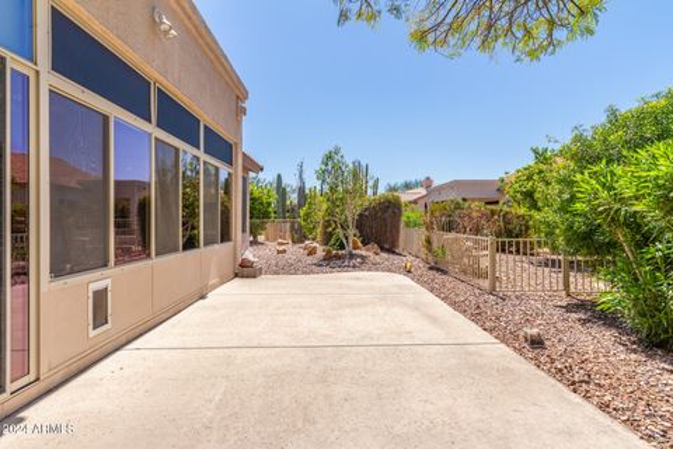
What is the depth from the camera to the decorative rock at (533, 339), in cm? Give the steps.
Edge pixels: (523, 338), (543, 338)
Actual size across the view ≈ 24.6 cm
Apparent size = 543 - 523 = 20 px
Focal length ≈ 340 px
Depth = focal length * actual size / apparent size = 340 * 24.6 / 20 = 418.2 cm
